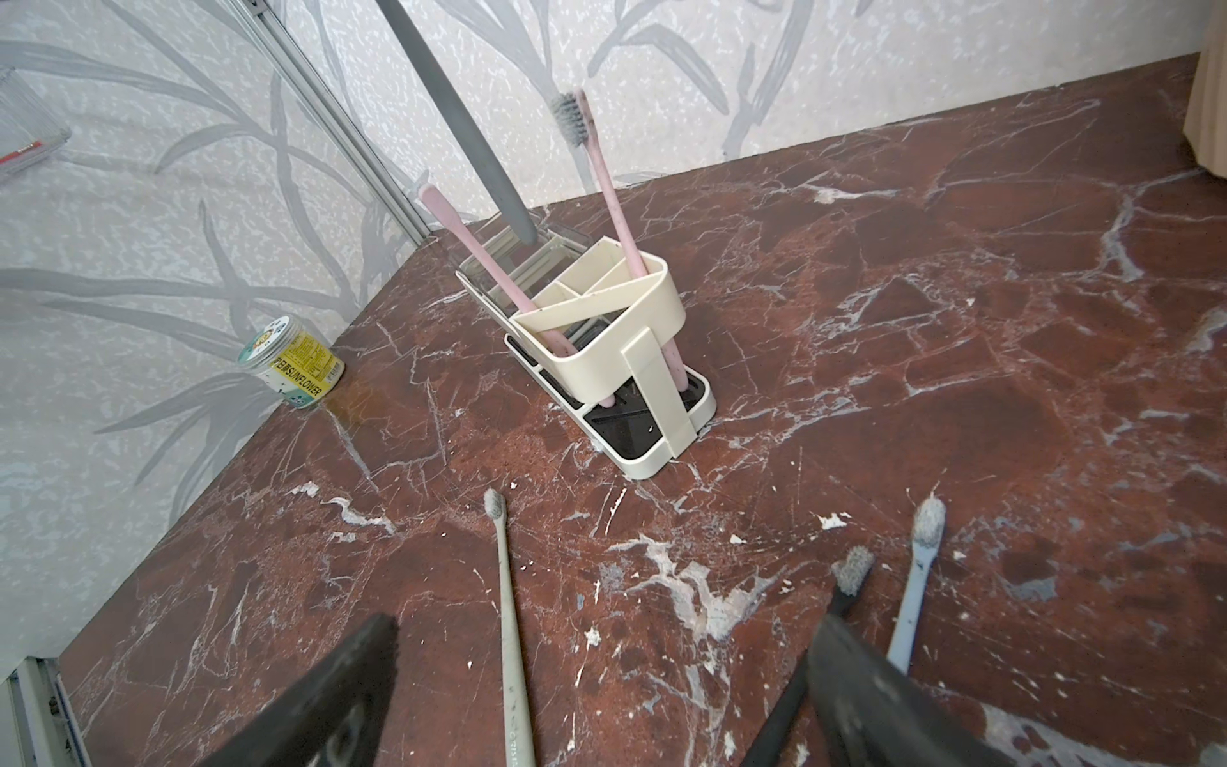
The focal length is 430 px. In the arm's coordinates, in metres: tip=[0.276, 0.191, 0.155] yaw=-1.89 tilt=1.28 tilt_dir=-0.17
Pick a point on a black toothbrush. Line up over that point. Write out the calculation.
Black toothbrush: at (850, 571)
Where the gripper would land: (738, 741)
Error right in the picture ≈ 0.065 m
Error up in the picture ≈ 0.054 m
Picture right, in the arm's axes = (cos(yaw), sin(yaw)) = (cos(-1.89), sin(-1.89)) = (-0.314, -0.949)
Picture up, in the arm's axes = (-sin(yaw), cos(yaw)) = (0.949, -0.314)
Move = error right × picture right + error up × picture up = 0.065 × (-0.314, -0.949) + 0.054 × (0.949, -0.314) = (0.031, -0.079) m
Goal = tip + move = (0.276, 0.191) + (0.031, -0.079) = (0.307, 0.112) m
Distance to move = √(0.031² + (-0.079)²) = 0.085 m
Already lined up (within 0.02 m)? 0.085 ≥ 0.02, so no
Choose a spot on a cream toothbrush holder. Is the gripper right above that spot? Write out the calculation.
Cream toothbrush holder: at (632, 427)
Where the gripper would land: (738, 741)
Error right in the picture ≈ -0.036 m
Error up in the picture ≈ 0.167 m
Picture right, in the arm's axes = (cos(yaw), sin(yaw)) = (cos(-1.89), sin(-1.89)) = (-0.314, -0.949)
Picture up, in the arm's axes = (-sin(yaw), cos(yaw)) = (0.949, -0.314)
Move = error right × picture right + error up × picture up = -0.036 × (-0.314, -0.949) + 0.167 × (0.949, -0.314) = (0.170, -0.018) m
Goal = tip + move = (0.276, 0.191) + (0.170, -0.018) = (0.446, 0.173) m
Distance to move = √(0.170² + (-0.018)²) = 0.171 m
Lined up (within 0.02 m)? 0.171 ≥ 0.02, so no
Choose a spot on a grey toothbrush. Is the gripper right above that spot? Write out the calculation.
Grey toothbrush: at (517, 720)
Where the gripper would land: (738, 741)
Error right in the picture ≈ -0.109 m
Error up in the picture ≈ 0.011 m
Picture right, in the arm's axes = (cos(yaw), sin(yaw)) = (cos(-1.89), sin(-1.89)) = (-0.314, -0.949)
Picture up, in the arm's axes = (-sin(yaw), cos(yaw)) = (0.949, -0.314)
Move = error right × picture right + error up × picture up = -0.109 × (-0.314, -0.949) + 0.011 × (0.949, -0.314) = (0.045, 0.100) m
Goal = tip + move = (0.276, 0.191) + (0.045, 0.100) = (0.321, 0.291) m
Distance to move = √(0.045² + 0.100²) = 0.110 m
Lined up (within 0.02 m)? 0.110 ≥ 0.02, so no
